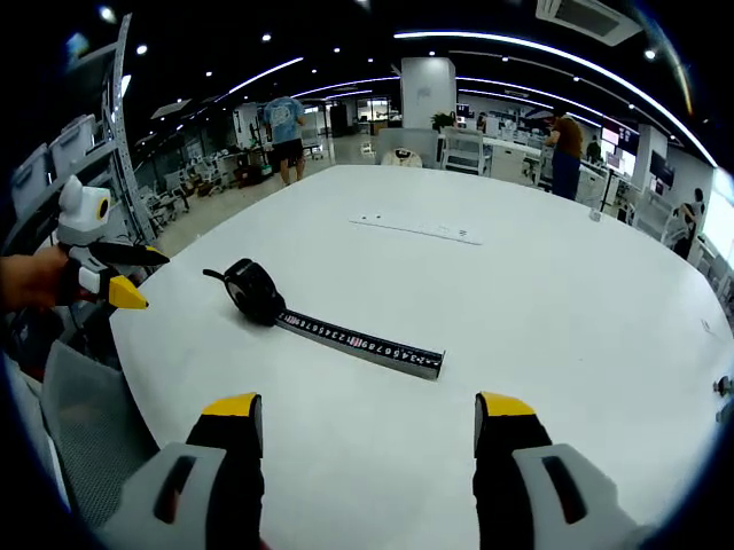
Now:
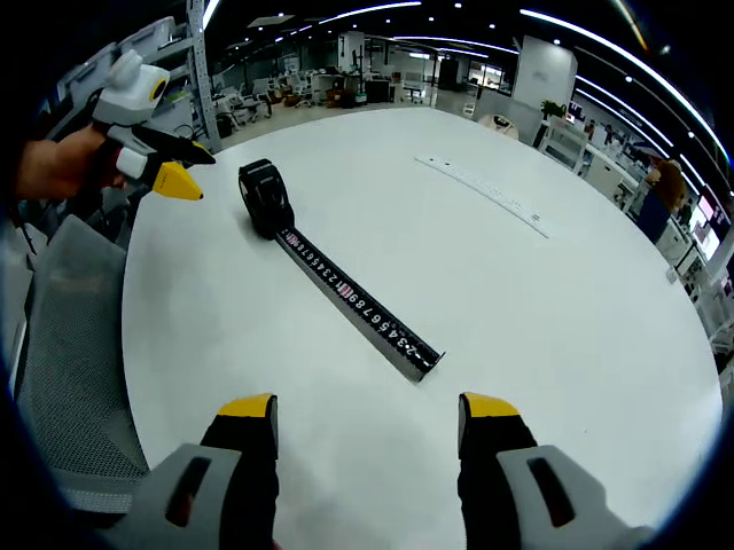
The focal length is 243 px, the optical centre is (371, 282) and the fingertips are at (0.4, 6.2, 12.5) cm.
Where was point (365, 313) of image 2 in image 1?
[378, 351]
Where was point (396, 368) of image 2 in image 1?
[416, 376]
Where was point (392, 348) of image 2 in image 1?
[410, 365]
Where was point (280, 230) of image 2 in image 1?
[277, 316]
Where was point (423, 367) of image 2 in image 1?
[436, 367]
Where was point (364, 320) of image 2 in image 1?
[380, 355]
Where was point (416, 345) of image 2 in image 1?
[423, 355]
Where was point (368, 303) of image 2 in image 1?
[377, 343]
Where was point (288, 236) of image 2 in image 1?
[287, 318]
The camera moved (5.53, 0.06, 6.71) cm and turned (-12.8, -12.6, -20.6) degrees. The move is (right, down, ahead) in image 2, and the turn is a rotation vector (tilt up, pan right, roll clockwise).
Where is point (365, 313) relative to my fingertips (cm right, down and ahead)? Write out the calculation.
In image 1: (378, 351)
Lens distortion: small
Without the rotation = (378, 351) rotated by (12.8, 12.6, 20.6) degrees = (415, 304)
Disparity in x = 415 - 365 = 50 px
Pixels from centre = 415 - 371 = 44 px
Depth = (focal length × move right - pixels from centre × move ahead) / disparity = (243 × 5.53 - 44 × 6.71) / 50 = (1343.79 - 295.24) / 50 = 1048.55 / 50 = 21.0 cm
Right of the camera = (x - centre x) × depth / focal length = (365 - 371) × 21.0 / 243 = -0.5 cm
Down from the camera = (y - centre y) × depth / focal length = (313 - 282) × 21.0 / 243 = 2.7 cm
From the fingertips = (right, down, depth) - fingertips = (-0.5, 2.7, 21.0) - (0.4, 6.2, 12.5) = (-0.9, -3.5, 8.5) cm
Would the fingertips close on that exact spot? no
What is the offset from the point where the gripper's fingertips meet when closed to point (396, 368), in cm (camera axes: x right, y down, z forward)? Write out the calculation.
In image 1: (416, 376)
Lens distortion: small
Without the rotation = (416, 376) rotated by (12.8, 12.6, 20.6) degrees = (442, 341)
Disparity in x = 442 - 396 = 46 px
Pixels from centre = 442 - 371 = 71 px
Depth = (focal length × move right - pixels from centre × move ahead) / disparity = (243 × 5.53 - 71 × 6.71) / 46 = (1343.79 - 476.41) / 46 = 867.38 / 46 = 18.9 cm
Right of the camera ≈ 2.0 cm
Down from the camera ≈ 7.0 cm
From the fingertips = (right, down, depth) - fingertips = (2.0, 7.0, 18.9) - (0.4, 6.2, 12.5) = (1.6, 0.8, 6.4) cm
Would the fingertips close on that exact spot? no
